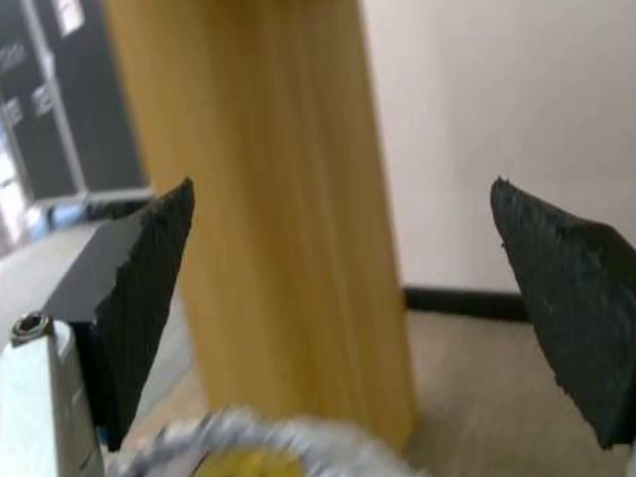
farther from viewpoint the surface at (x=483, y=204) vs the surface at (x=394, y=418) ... the surface at (x=483, y=204)
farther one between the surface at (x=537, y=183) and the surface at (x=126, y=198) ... the surface at (x=126, y=198)
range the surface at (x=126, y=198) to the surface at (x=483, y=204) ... 1.958 metres
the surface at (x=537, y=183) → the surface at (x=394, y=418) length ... 0.425 metres
